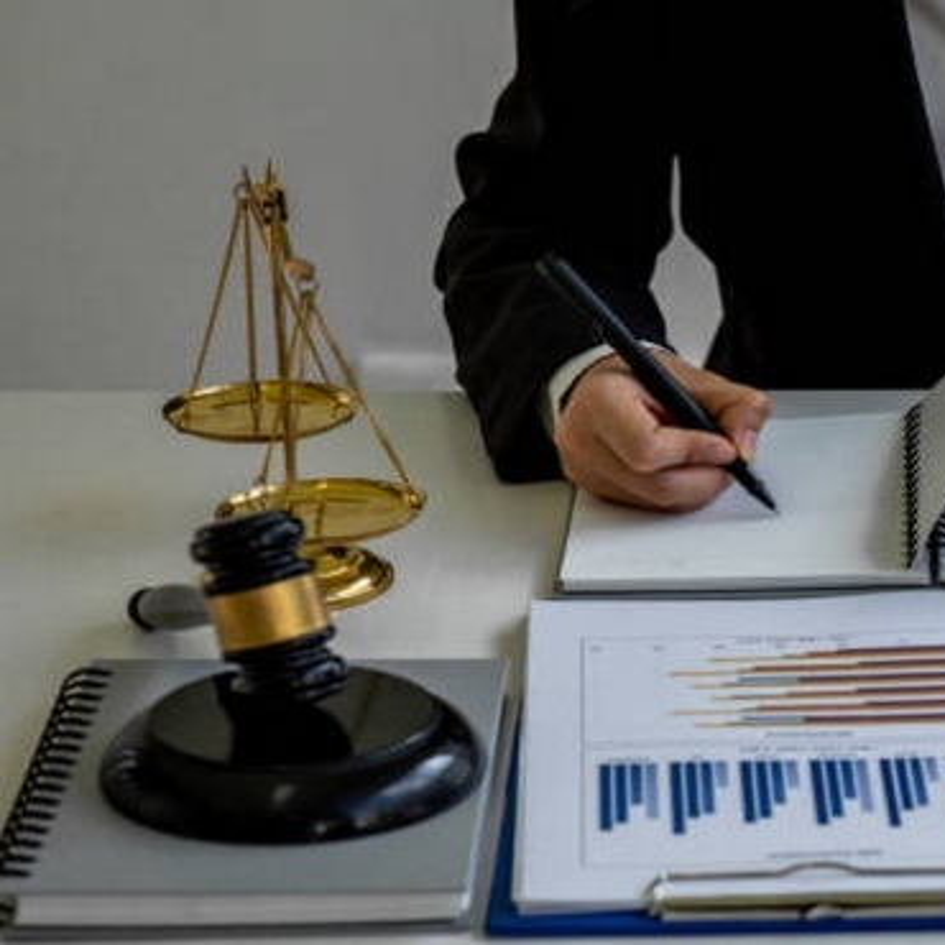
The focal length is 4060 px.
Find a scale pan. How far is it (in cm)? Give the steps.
Location: (333, 506)
Edge pixels: (220, 504), (420, 509)
Apparent size = sqrt((420 - 220)^2 + (509 - 504)^2) = 200 px
Actual size: about 8.3 cm
Depth = focal length * actual size / apparent size = 4060 * 8.3 / 200 = 168.5 cm
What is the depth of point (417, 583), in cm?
166.6
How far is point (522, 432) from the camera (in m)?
1.774
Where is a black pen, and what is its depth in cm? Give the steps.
Location: (644, 366)
Edge pixels: (545, 256), (775, 509)
Apparent size = sqrt((775 - 545)^2 + (509 - 256)^2) = 342 px
Actual size: about 14.2 cm
Depth = focal length * actual size / apparent size = 4060 * 14.2 / 342 = 168.6 cm
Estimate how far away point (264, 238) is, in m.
1.677
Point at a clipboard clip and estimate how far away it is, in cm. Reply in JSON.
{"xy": [818, 892], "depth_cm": 141.7}
